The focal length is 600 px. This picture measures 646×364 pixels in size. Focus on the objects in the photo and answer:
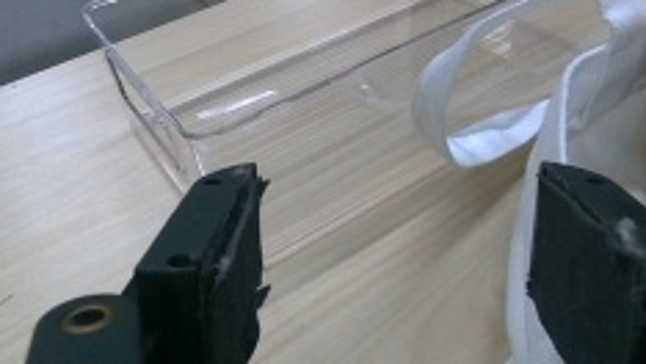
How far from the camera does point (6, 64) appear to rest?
188.5cm

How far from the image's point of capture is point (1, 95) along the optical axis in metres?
0.419

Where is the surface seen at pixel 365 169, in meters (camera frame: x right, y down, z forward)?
(0.023, -0.007, 0.314)

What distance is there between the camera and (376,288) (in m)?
0.257

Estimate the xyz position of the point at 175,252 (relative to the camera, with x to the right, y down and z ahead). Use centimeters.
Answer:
(-1.8, 0.9, 7.6)

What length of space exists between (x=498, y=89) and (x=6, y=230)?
27.8 cm

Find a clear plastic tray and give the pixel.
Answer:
[318,42]

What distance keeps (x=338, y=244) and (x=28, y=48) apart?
1.984 meters

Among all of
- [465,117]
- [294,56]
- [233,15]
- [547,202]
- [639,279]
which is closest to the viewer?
[639,279]

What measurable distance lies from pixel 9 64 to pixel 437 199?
1.930 metres

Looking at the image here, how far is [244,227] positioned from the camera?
8.8 cm

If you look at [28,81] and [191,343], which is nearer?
[191,343]

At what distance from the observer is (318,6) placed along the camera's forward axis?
458mm

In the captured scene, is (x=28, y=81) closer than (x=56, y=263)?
No

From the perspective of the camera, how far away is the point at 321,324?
247 millimetres

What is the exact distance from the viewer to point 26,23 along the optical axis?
6.914ft

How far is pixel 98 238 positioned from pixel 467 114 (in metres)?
0.205

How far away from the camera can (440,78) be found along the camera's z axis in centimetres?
20.8
